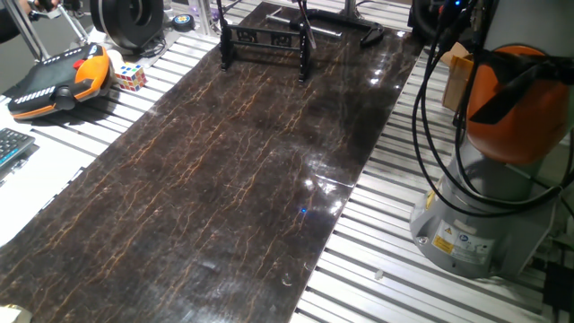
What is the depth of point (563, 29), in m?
0.432
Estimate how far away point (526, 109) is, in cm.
47.1
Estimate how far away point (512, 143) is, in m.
0.493
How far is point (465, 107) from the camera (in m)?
0.536
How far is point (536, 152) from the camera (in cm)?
49.0
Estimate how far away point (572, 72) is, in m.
0.444
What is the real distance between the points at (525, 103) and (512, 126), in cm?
3.0
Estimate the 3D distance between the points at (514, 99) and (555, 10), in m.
0.098
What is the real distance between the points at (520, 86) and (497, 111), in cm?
3.8
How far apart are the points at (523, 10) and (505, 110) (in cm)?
11.1
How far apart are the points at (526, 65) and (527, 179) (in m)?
0.153
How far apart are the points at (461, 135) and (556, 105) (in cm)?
11.8
